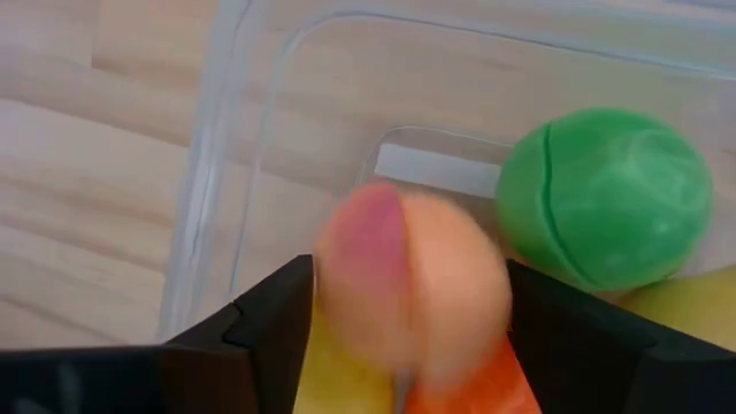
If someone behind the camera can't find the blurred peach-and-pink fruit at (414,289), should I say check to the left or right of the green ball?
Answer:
left
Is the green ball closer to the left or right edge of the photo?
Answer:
right
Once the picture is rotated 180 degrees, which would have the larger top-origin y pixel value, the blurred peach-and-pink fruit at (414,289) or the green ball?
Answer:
the green ball
